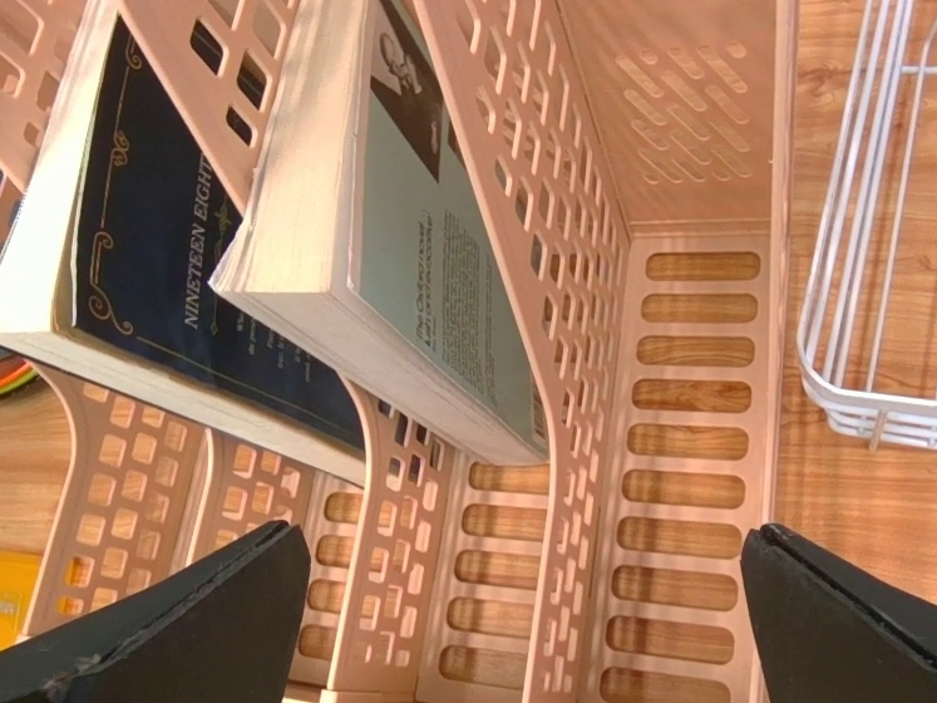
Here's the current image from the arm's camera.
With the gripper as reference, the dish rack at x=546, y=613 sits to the right.
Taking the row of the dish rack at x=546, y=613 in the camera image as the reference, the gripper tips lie above it.
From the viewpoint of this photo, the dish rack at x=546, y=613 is 30.9 centimetres away.
